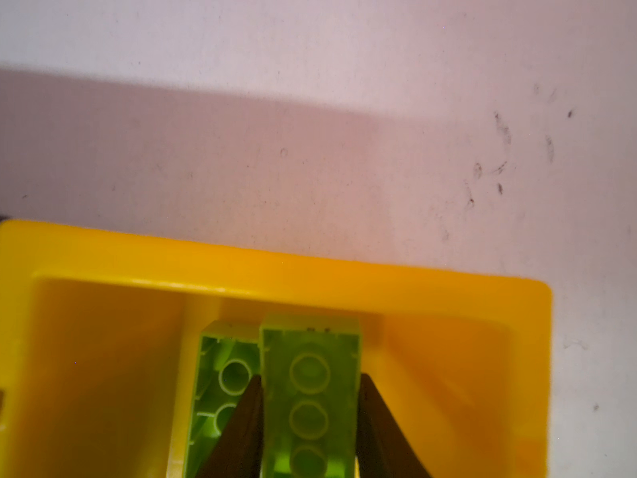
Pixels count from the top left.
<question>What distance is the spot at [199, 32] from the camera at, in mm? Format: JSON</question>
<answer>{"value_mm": 135}</answer>
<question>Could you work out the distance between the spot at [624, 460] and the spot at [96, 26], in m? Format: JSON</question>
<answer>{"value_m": 0.335}</answer>
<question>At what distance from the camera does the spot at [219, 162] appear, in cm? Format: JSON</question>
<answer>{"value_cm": 13.3}</answer>
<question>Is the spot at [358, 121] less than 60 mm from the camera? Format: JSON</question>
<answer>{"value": false}</answer>
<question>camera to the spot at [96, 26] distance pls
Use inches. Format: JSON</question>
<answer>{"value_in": 5.2}</answer>
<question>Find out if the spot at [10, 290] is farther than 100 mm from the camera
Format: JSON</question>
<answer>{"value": false}</answer>
